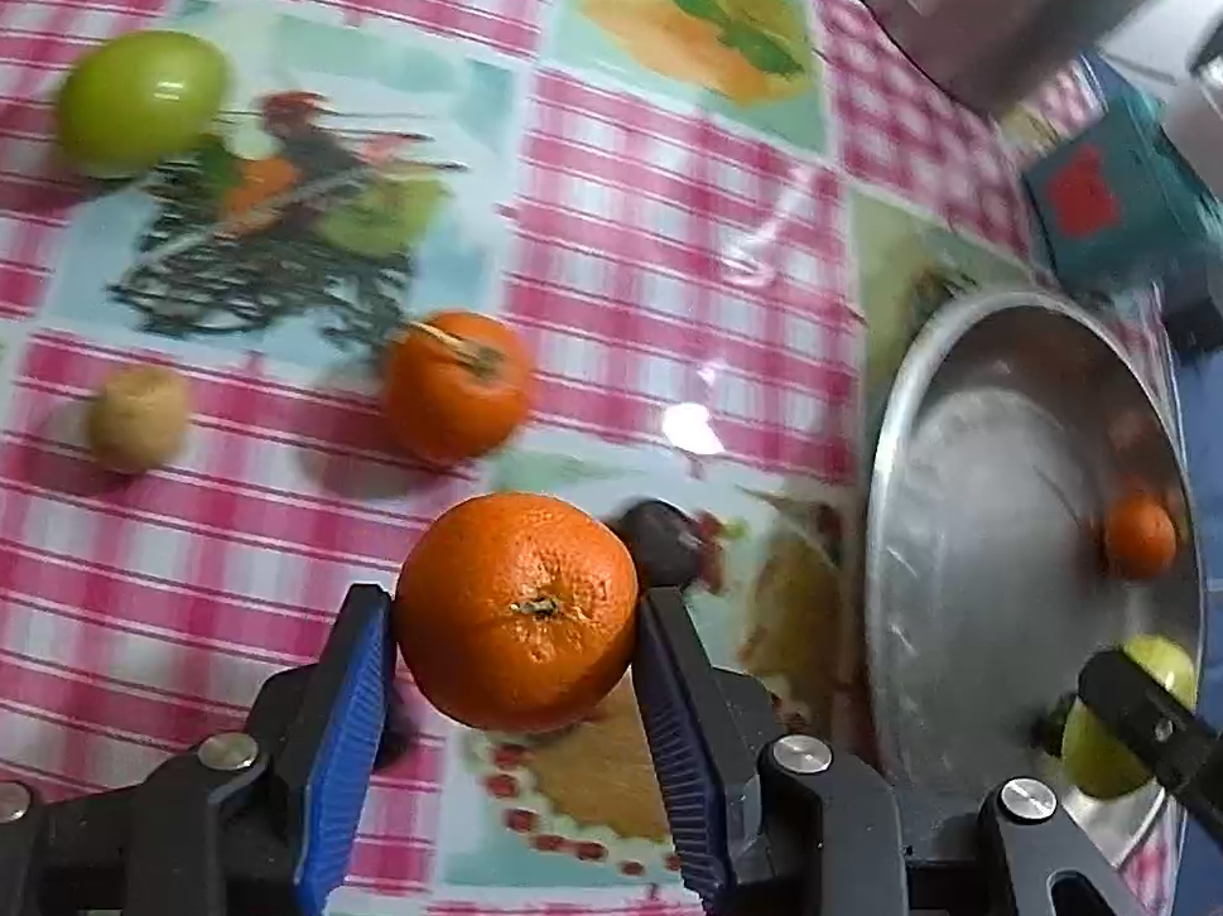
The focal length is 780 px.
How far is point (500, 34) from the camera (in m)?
0.240
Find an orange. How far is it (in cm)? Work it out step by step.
Position in the image: (515, 603)
Edge pixels: (395, 601), (634, 622)
Size in pixels = sqrt((634 - 395)^2 + (622 - 601)^2) = 240 px
Physical size ≈ 3.7 cm
Distance from the camera = focal length * physical size / size in pixels = 780 * 3.7 / 240 = 12.0 cm
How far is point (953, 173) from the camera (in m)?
0.295
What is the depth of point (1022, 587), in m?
0.243
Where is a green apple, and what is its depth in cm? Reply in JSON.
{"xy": [144, 96], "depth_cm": 16.7}
